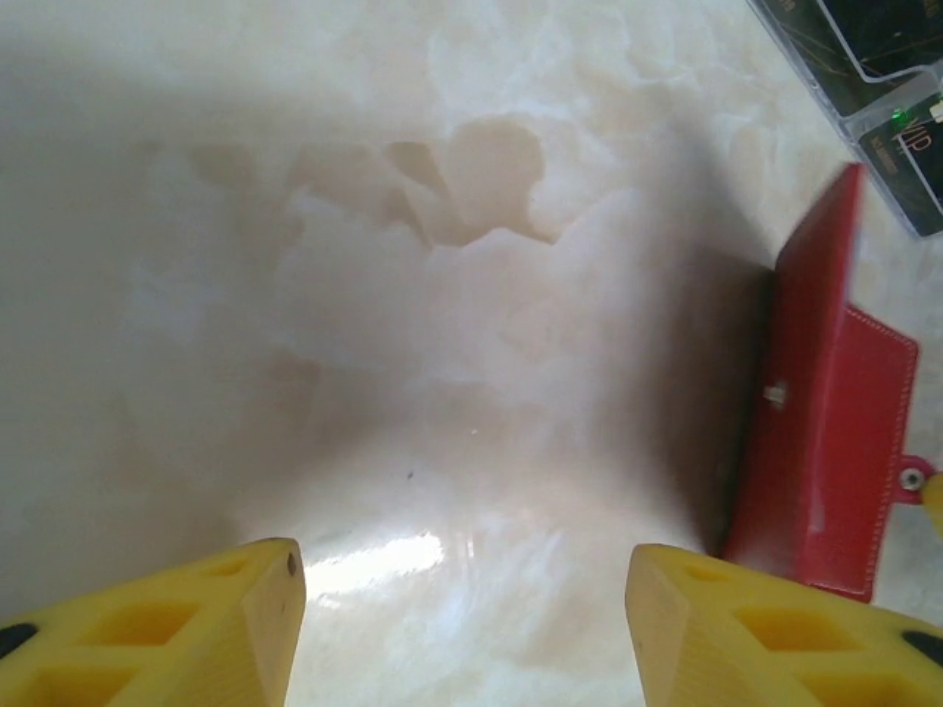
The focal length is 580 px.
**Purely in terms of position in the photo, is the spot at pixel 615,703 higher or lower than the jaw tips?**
In the photo, the spot at pixel 615,703 appears lower than the jaw tips.

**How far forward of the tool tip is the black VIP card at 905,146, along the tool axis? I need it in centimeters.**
The black VIP card at 905,146: 16.5cm.

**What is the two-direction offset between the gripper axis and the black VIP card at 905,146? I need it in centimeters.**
You'd move 16.8cm to the right and 4.9cm up.

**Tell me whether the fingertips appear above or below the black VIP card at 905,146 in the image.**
The fingertips appear below the black VIP card at 905,146 in the image.

